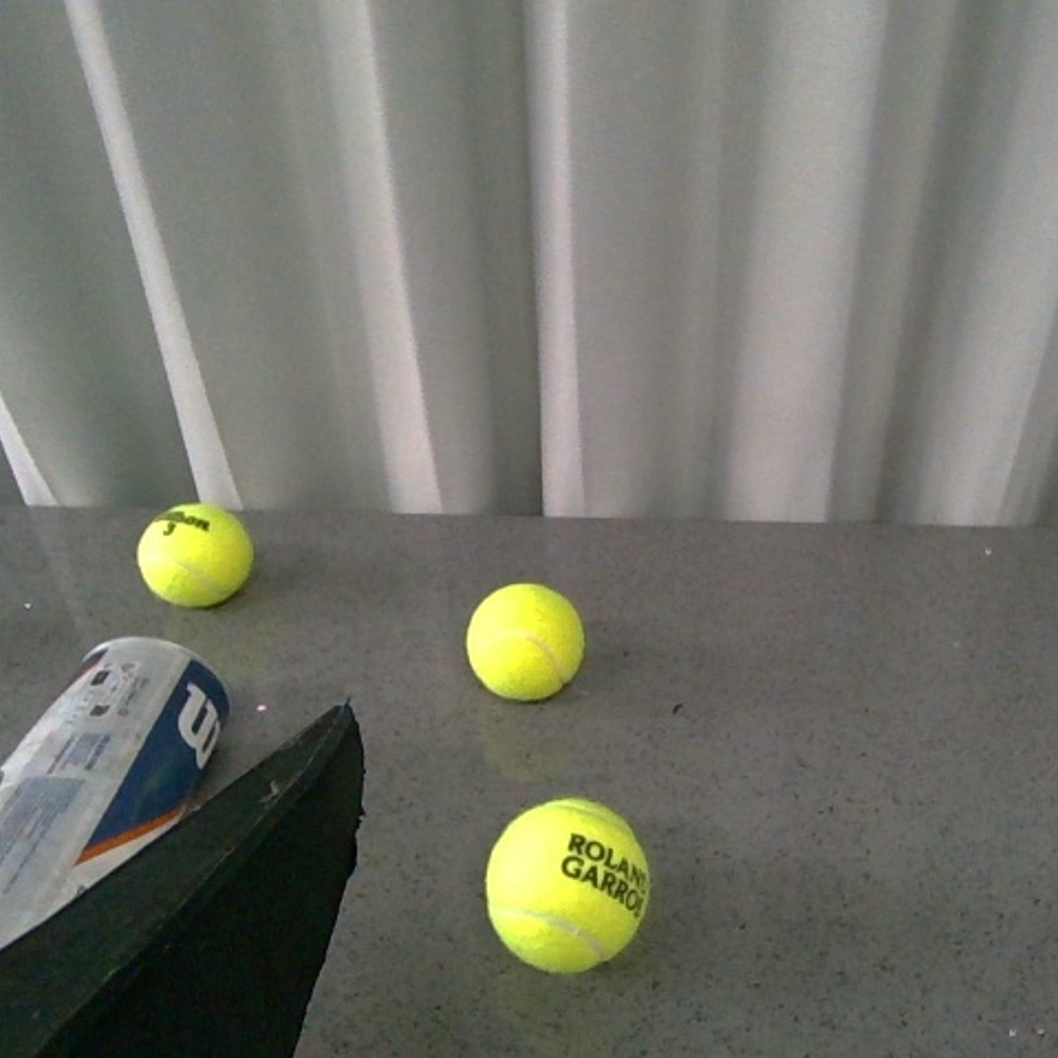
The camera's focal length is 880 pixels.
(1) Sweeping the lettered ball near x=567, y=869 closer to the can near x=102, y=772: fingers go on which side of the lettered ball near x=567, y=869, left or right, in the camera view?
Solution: right
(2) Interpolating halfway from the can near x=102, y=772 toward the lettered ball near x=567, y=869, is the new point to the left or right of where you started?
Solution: right
